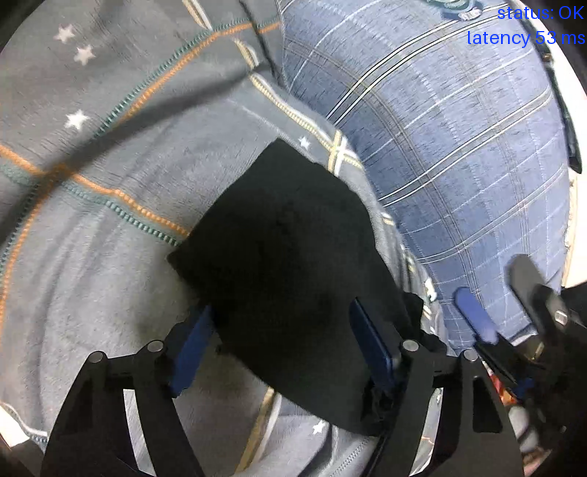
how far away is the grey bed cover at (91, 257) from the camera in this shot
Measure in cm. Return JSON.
{"estimate_cm": 10.5}
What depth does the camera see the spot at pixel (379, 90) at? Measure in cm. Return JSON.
{"estimate_cm": 22.3}
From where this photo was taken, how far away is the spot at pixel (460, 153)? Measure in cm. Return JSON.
{"estimate_cm": 23.0}
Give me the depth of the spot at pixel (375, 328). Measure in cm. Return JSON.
{"estimate_cm": 8.5}
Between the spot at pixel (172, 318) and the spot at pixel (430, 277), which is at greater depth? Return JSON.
{"estimate": "spot at pixel (430, 277)"}
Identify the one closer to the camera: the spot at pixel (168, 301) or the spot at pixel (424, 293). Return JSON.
{"estimate": "spot at pixel (168, 301)"}
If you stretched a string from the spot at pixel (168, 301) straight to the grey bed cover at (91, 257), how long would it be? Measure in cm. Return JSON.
{"estimate_cm": 6.0}
